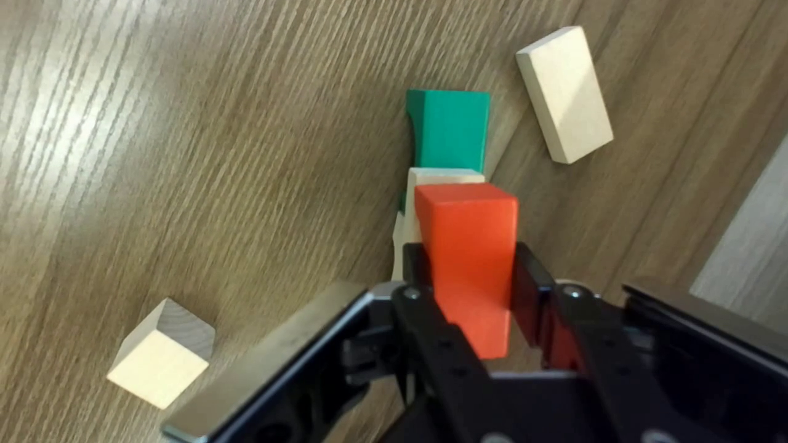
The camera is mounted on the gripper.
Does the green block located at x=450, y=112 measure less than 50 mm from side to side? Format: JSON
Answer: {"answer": true}
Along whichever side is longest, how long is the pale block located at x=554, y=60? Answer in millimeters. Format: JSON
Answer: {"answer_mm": 61}
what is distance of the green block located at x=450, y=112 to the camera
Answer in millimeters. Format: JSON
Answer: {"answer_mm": 190}
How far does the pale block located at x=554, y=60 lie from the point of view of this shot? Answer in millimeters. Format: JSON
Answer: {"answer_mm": 210}
